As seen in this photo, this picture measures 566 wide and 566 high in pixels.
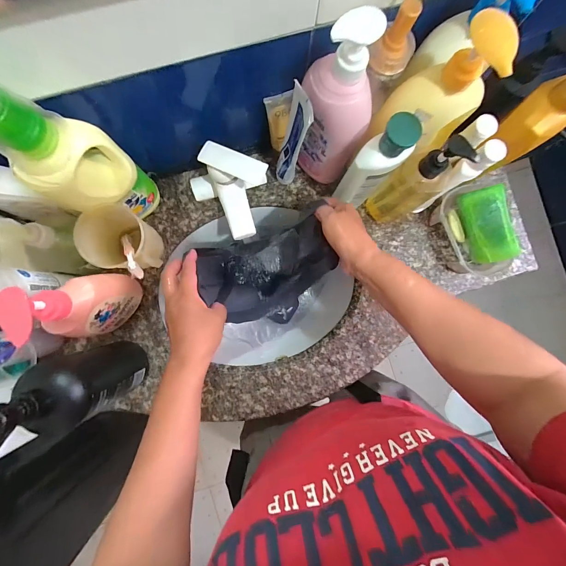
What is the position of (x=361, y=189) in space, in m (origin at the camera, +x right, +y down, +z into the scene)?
(0.119, -0.141, 0.452)

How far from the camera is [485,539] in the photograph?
0.170m

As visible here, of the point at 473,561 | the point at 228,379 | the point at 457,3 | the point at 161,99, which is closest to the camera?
the point at 473,561

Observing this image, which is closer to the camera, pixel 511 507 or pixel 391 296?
pixel 511 507

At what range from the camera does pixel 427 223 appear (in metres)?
0.544

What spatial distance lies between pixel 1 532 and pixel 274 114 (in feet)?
2.541

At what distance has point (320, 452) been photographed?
0.958 feet

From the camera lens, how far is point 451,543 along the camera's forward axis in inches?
6.84

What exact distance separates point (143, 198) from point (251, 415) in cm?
39.5

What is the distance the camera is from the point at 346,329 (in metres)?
0.526

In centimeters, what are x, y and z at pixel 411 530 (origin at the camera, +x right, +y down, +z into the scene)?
(8.0, 15.4, 18.6)

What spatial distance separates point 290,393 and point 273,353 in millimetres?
84

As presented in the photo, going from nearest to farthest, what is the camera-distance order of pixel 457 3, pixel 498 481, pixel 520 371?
pixel 498 481 → pixel 520 371 → pixel 457 3

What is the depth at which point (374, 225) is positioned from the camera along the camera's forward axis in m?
0.541

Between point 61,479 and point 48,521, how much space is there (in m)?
0.063

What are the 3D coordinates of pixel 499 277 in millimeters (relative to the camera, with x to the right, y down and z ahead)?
(394, -10, 544)

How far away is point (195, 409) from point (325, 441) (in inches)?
5.96

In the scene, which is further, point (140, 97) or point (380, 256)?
point (140, 97)

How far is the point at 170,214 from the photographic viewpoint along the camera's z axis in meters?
0.521

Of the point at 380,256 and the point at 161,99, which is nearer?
the point at 380,256

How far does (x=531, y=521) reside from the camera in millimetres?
164

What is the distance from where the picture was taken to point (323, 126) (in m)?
0.401
